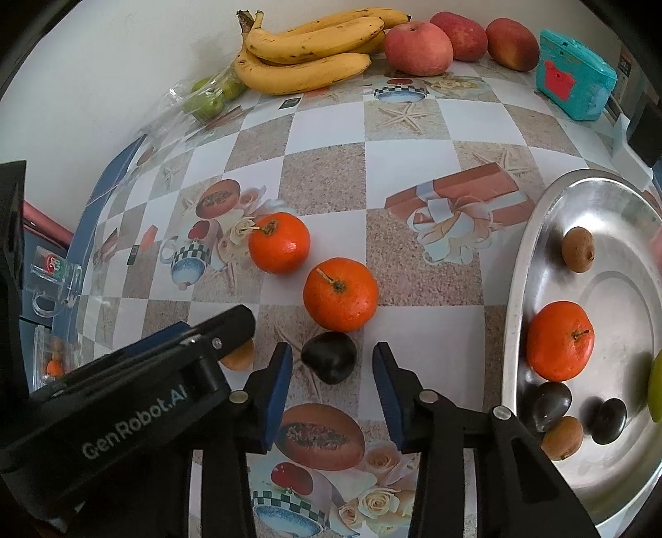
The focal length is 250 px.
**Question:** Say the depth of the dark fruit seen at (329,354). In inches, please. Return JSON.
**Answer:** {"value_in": 4.5}

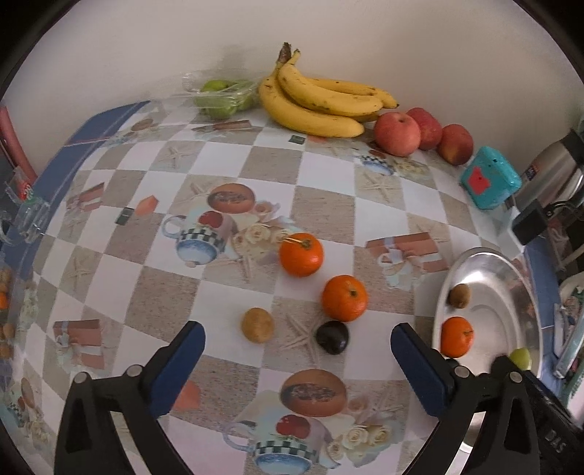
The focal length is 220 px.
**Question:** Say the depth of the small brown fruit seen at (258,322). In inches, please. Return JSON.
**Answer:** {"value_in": 6.0}

